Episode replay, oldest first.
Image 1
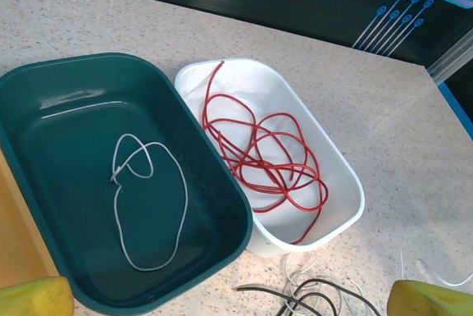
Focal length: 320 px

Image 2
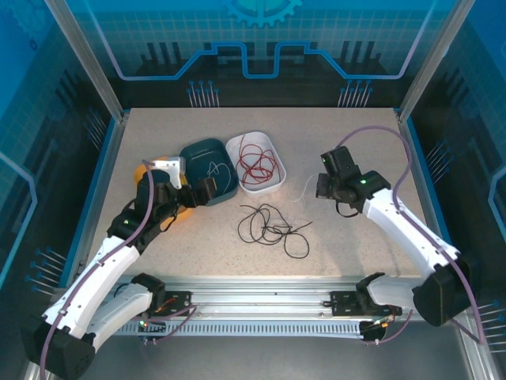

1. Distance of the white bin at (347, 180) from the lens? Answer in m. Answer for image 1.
roughly 0.382 m
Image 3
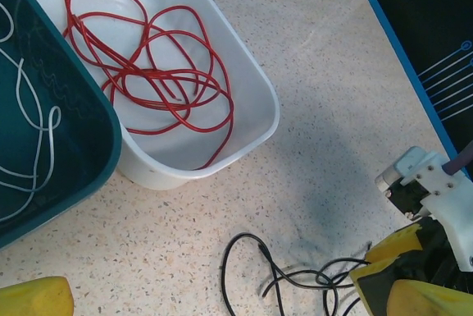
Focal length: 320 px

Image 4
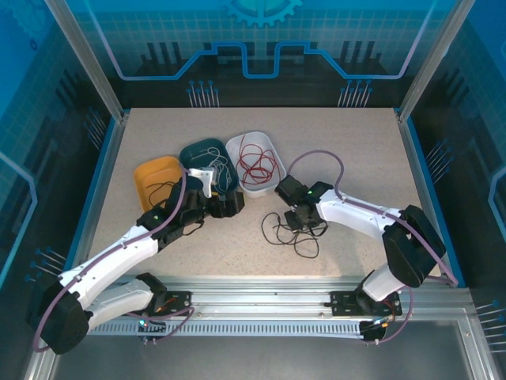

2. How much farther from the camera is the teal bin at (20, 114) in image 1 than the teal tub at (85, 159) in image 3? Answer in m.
0.058 m
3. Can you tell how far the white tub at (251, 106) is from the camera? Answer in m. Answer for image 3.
roughly 0.322 m
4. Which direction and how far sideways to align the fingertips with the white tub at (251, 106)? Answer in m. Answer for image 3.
right: 0.021 m
